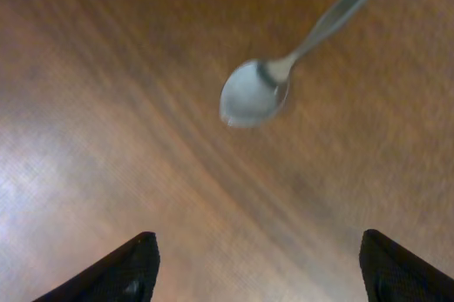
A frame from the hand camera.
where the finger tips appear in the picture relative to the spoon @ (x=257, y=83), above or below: Below.
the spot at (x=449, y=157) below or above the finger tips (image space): Above.
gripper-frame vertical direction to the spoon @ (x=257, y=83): Up.
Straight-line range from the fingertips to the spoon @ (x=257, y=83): 8.2 cm.
